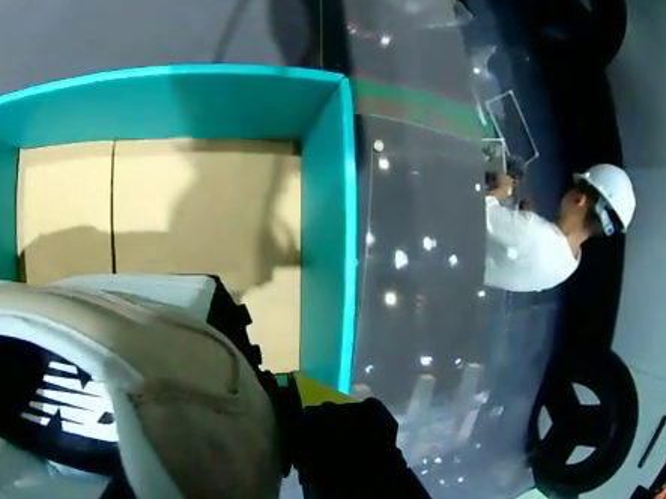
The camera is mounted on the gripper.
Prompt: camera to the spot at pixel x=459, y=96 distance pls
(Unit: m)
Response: 0.426 m

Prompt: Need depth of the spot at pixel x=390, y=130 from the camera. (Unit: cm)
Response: 38.8 cm

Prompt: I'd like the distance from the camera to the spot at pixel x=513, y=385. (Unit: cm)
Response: 151.8 cm

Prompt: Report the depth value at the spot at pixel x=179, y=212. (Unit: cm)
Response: 31.2 cm

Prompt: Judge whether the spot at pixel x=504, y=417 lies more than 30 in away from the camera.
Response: yes

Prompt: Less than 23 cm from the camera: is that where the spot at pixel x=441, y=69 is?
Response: no

